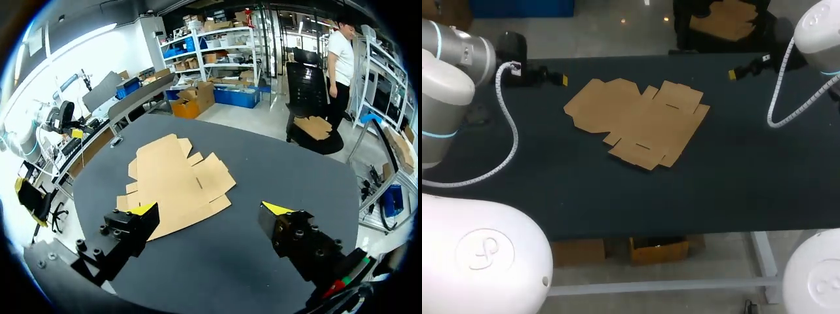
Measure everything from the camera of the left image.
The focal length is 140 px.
### The spot at pixel (x=253, y=109) vs the blank at (x=174, y=184): is the first one nearer the camera?
Options: Yes | No
No

### Depth of the spot at pixel (x=202, y=275) from the viewer?
Options: 0.2m | 0.4m | 0.1m | 0.7m
0.2m

### Which of the spot at pixel (x=142, y=65) and the spot at pixel (x=305, y=58) is the camera farther from?
Options: the spot at pixel (x=142, y=65) | the spot at pixel (x=305, y=58)
the spot at pixel (x=142, y=65)

### Checking: how far is the spot at pixel (x=265, y=96) from my camera right now?
Options: 2.2m | 3.6m
2.2m

### Please identify which of the spot at pixel (x=269, y=105) and the spot at pixel (x=210, y=165) is nearest the camera.
Options: the spot at pixel (x=210, y=165) | the spot at pixel (x=269, y=105)
the spot at pixel (x=210, y=165)

